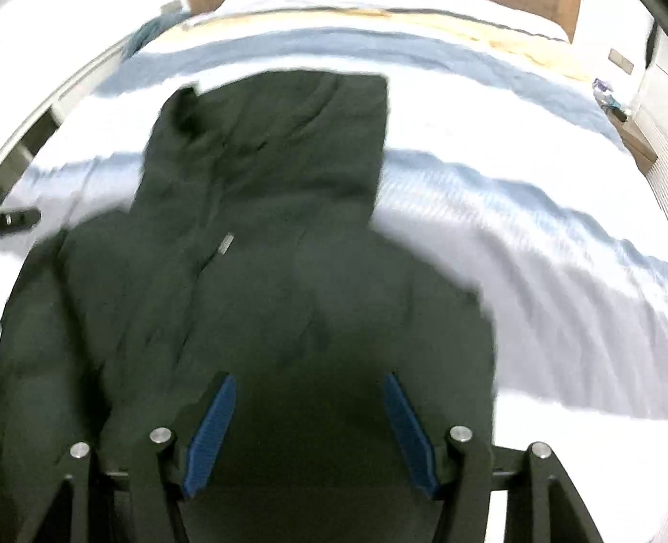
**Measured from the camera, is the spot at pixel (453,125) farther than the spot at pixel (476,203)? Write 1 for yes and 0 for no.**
1

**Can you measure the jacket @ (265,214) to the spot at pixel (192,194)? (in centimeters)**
8.6

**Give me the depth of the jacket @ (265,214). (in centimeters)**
25.2

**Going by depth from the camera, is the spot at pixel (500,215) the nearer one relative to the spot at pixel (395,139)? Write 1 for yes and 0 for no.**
1

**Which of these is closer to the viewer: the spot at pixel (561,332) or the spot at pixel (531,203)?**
spot at pixel (561,332)

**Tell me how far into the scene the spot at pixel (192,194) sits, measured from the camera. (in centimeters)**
26.5

